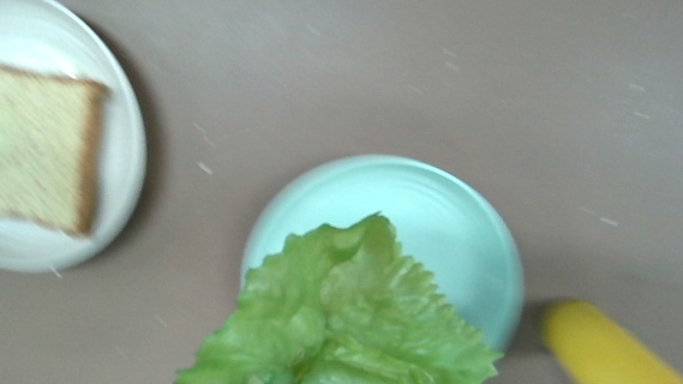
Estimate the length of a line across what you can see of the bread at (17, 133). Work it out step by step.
Actual size ≈ 11.0 cm
Opposite edges: (4, 215), (28, 72)
Size in the image = sqrt((28 - 4)^2 + (215 - 72)^2) = 145 px
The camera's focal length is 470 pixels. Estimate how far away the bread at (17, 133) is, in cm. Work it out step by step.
Depth = focal length * actual size / size in the image = 470 * 11.0 / 145 = 35.7 cm
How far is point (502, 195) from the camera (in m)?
0.344
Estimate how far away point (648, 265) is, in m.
0.350
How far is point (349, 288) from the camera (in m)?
0.161
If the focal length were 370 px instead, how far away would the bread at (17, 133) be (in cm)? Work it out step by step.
Depth = focal length * actual size / size in the image = 370 * 11.0 / 145 = 28.1 cm
